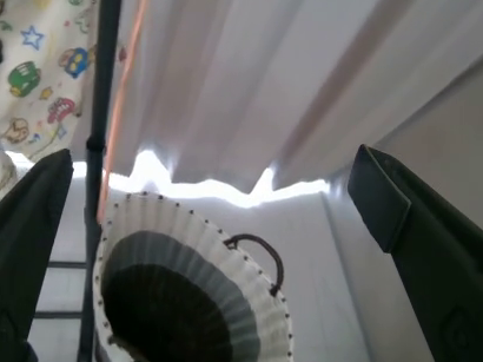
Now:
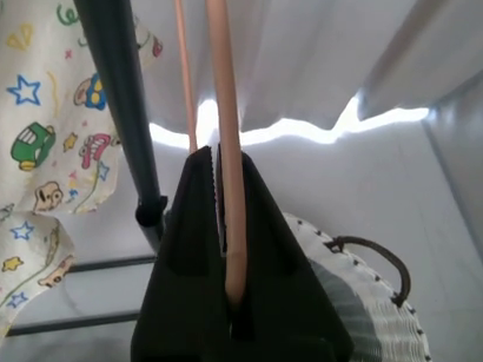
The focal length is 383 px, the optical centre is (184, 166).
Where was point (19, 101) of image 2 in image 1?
[25, 42]
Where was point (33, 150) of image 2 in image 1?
[23, 82]
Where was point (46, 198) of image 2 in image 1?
[16, 130]
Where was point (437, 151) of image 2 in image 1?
[329, 219]
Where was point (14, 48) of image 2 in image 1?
[36, 4]
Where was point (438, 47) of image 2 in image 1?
[329, 127]
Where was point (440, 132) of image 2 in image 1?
[332, 204]
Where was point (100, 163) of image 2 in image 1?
[61, 124]
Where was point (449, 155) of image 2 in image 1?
[337, 222]
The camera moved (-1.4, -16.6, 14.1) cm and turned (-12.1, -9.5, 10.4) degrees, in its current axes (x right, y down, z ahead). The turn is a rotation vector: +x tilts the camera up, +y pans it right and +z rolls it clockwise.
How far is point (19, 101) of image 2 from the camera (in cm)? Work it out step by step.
In image 1: (25, 42)
Lens distortion: small
Corrected for the turn = (25, 42) rotated by (12.1, 9.5, -10.4) degrees = (58, -17)
Parallax in y = -17 - 101 = -118 px
Pixels from centre = -17 - 166 = -183 px
Depth = (focal length × move down - pixels from centre × move ahead) / parallax = (383 × (-16.6) - (-183) × 14.1) / (-118) = (-6357.8 - (-2580.3)) / (-118) = -3777.5 / (-118) = 32.0 cm
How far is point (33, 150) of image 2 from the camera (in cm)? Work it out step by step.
In image 1: (23, 82)
Lens distortion: small
Corrected for the turn = (23, 82) rotated by (12.1, 9.5, -10.4) degrees = (66, 26)
Parallax in y = 26 - 150 = -124 px
Pixels from centre = 26 - 166 = -140 px
Depth = (focal length × move down - pixels from centre × move ahead) / parallax = (383 × (-16.6) - (-140) × 14.1) / (-124) = (-6357.8 - (-1974)) / (-124) = -4383.8 / (-124) = 35.4 cm
